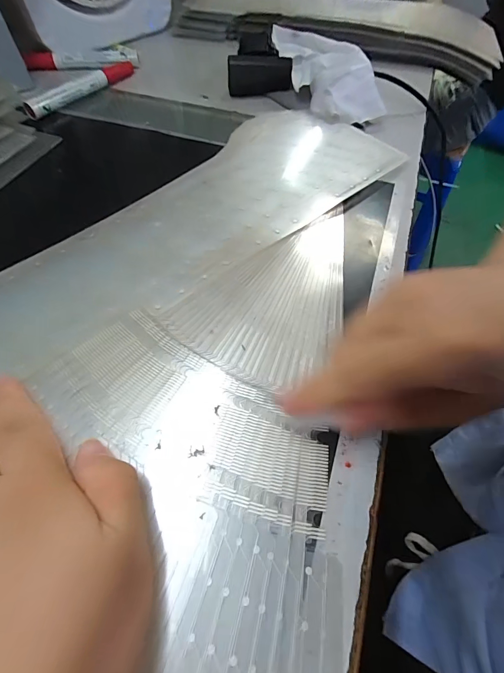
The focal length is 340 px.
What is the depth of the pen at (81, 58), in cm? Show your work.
Opposite edges: (23, 60), (137, 56)
Actual span parallel to the image plane ≈ 13.6 cm
Span in the image = √((137 − 23)² + (60 − 56)²) = 114 px
Depth = focal length × actual span ÷ span in the image = 340 × 13.6 ÷ 114 = 40.6 cm
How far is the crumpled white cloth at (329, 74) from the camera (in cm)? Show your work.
Opposite edges: (273, 26), (385, 114)
Actual span parallel to the image plane ≈ 15.4 cm
Span in the image = √((385 − 273)² + (114 − 26)²) = 142 px
Depth = focal length × actual span ÷ span in the image = 340 × 15.4 ÷ 142 = 36.9 cm
